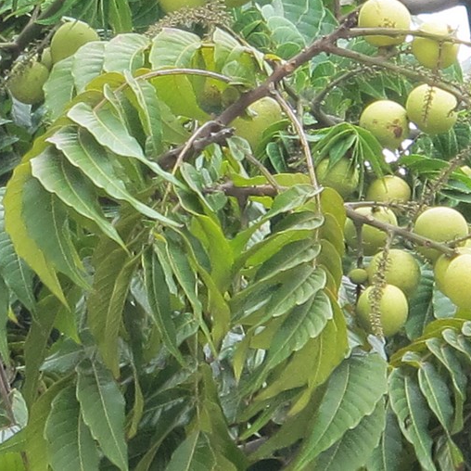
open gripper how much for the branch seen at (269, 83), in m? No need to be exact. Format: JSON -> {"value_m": 0.01}
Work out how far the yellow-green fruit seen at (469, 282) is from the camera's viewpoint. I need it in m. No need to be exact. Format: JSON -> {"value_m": 1.43}
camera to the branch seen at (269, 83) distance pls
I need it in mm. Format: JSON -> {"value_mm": 1379}
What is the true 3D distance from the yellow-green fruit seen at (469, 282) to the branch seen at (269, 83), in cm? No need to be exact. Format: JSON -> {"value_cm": 24}
